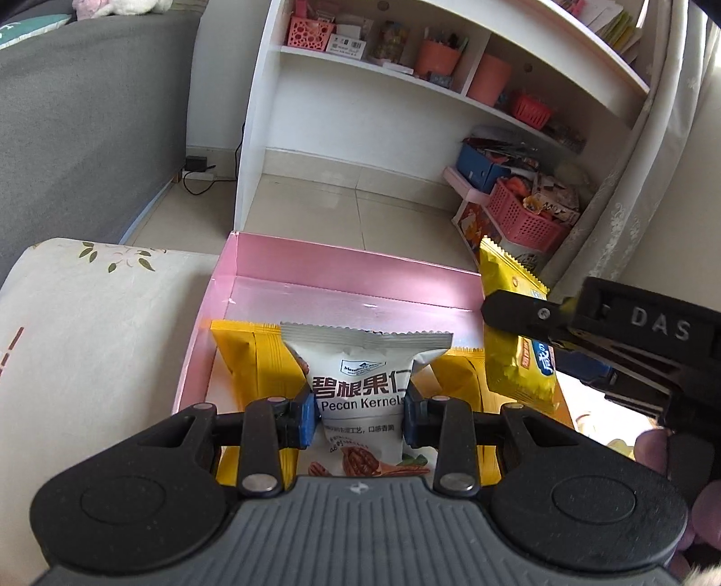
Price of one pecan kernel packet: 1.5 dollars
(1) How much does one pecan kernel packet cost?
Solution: 1.5 dollars
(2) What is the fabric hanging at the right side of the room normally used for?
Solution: Covering a window
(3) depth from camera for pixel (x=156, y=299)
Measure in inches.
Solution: 8.7
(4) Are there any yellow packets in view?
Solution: Yes, there are
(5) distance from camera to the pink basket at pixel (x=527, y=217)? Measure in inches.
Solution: 29.9
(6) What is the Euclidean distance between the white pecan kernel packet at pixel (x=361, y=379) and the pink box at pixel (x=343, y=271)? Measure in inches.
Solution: 5.9
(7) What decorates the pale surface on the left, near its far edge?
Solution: Green leaves on a stem
